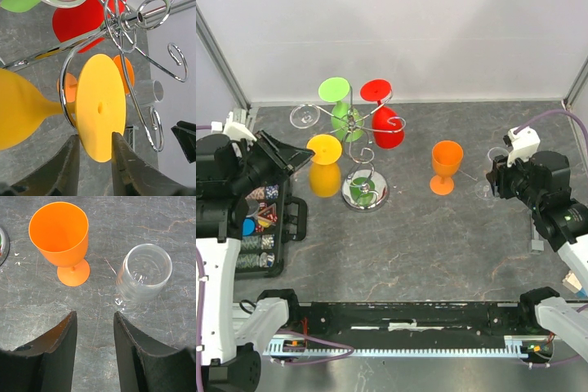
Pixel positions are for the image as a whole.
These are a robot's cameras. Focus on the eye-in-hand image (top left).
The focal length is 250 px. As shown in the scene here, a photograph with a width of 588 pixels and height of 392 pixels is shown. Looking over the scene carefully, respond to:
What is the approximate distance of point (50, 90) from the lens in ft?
1.89

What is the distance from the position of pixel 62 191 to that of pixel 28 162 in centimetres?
46.9

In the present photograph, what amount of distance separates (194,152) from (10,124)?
406 millimetres

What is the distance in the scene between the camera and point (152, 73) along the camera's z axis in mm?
1022

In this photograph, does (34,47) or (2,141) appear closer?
(2,141)

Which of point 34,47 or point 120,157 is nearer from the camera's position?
point 120,157

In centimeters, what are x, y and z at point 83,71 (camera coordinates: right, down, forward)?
(-0.9, -1.6, 15.1)

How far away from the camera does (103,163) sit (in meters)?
0.68

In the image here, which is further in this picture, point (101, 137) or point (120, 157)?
point (101, 137)

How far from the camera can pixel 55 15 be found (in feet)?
1.22

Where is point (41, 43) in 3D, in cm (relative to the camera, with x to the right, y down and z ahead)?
(-13.1, -12.4, 57.3)

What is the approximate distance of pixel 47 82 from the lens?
0.57 metres

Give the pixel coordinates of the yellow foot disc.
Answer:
(100, 105)

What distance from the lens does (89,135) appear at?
160 mm

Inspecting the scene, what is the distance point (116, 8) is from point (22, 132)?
0.476 ft

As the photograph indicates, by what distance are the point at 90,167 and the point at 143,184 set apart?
592 mm

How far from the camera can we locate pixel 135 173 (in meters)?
0.08

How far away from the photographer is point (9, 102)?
0.661 feet
